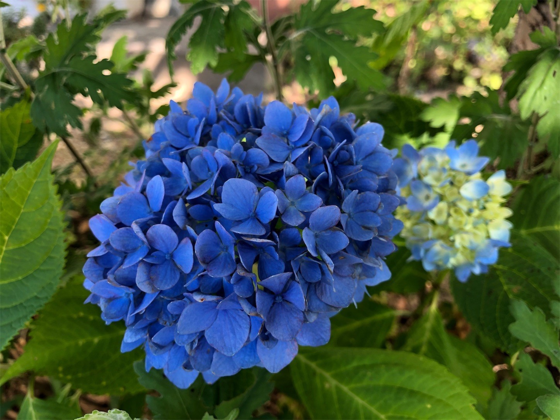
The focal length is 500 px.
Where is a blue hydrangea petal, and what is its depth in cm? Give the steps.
Pixel: (229, 331)
Endpoints: (217, 350), (242, 309)
Apparent size = √((242 − 217)² + (350 − 309)²) = 48 px
Physical size ≈ 2.1 cm
Distance from the camera = focal length × physical size ÷ apparent size = 500 × 2.1 ÷ 48 = 21.9 cm
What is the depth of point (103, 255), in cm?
24.4
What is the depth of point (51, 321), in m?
0.330
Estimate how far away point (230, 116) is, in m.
0.266
